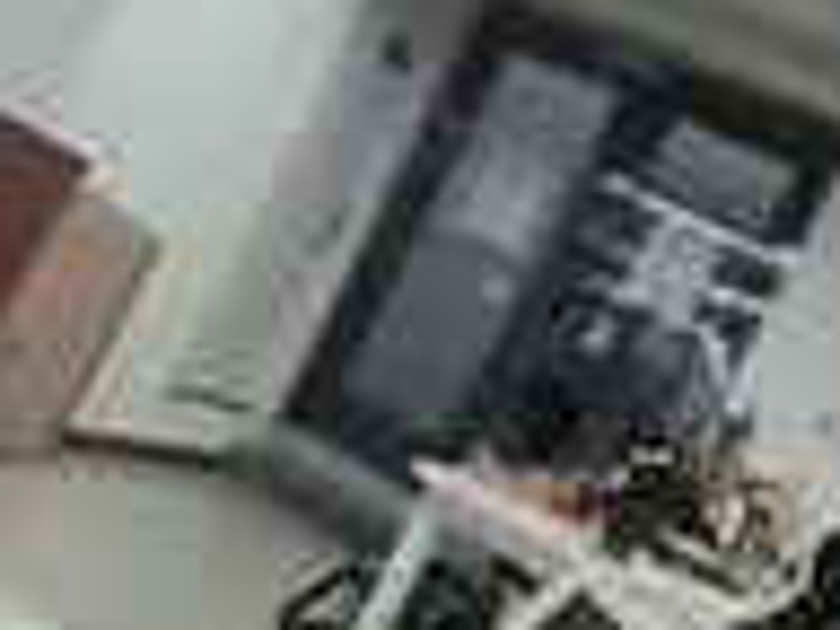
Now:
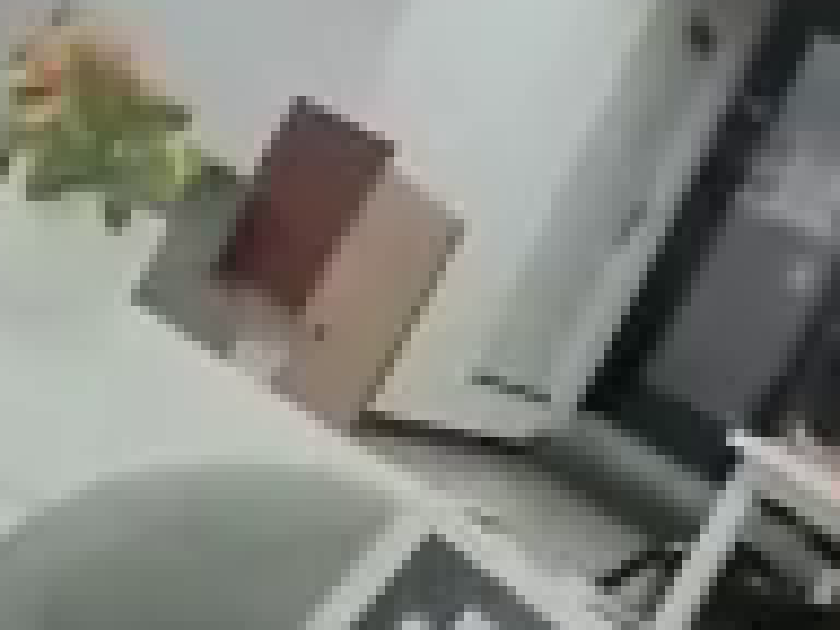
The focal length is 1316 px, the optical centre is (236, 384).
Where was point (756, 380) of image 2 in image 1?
[451, 389]
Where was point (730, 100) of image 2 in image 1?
[426, 115]
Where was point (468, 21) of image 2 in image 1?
[165, 34]
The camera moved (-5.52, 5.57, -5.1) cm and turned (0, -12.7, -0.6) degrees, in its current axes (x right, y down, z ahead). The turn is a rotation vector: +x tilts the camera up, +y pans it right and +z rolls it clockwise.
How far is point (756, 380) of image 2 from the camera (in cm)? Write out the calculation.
Same point in image 1: (451, 389)
Lens distortion: too large to triangulate
Depth ≈ 498.4 cm
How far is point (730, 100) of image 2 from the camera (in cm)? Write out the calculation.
Same point in image 1: (426, 115)
Lens distortion: too large to triangulate
Depth ≈ 520.8 cm
